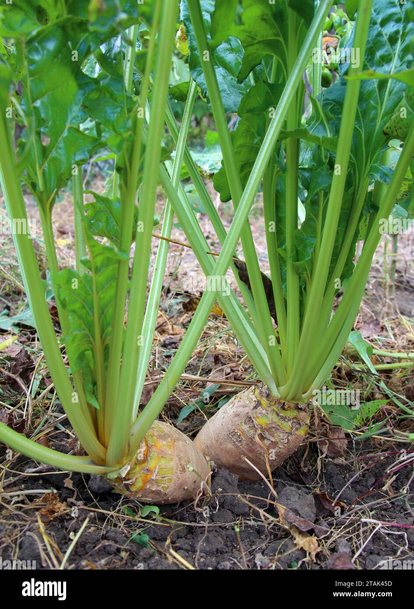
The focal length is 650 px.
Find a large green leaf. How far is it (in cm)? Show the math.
Position in the image: (53, 112)
Edges: (51, 199), (54, 25)
Size in pixels = sqrt((54 - 51)**2 + (199 - 25)**2) = 174 px
Physical size ~ 15.9 cm
Distance = focal length * physical size / size in pixels = 650 * 15.9 / 174 = 59.4 cm
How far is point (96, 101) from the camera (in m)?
0.593
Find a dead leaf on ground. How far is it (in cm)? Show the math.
Position in the image: (299, 535)
Edges: (277, 504), (315, 560)
Size in pixels = sqrt((315 - 277)**2 + (560 - 504)**2) = 68 px
Physical size ~ 6.6 cm
Distance = focal length * physical size / size in pixels = 650 * 6.6 / 68 = 63.1 cm
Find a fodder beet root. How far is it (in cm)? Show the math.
Position in the image: (254, 432)
Edges: (200, 449), (309, 415)
Size in pixels = sqrt((309 - 200)**2 + (449 - 415)**2) = 114 px
Physical size ~ 12.3 cm
Distance = focal length * physical size / size in pixels = 650 * 12.3 / 114 = 70.1 cm
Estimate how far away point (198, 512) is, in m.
0.671
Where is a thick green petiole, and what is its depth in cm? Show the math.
Position in the image: (162, 256)
Edges: (131, 421), (192, 80)
Size in pixels = sqrt((192 - 131)**2 + (421 - 80)**2) = 346 px
Physical size ~ 37.5 cm
Distance = focal length * physical size / size in pixels = 650 * 37.5 / 346 = 70.4 cm
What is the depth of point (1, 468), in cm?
68.2
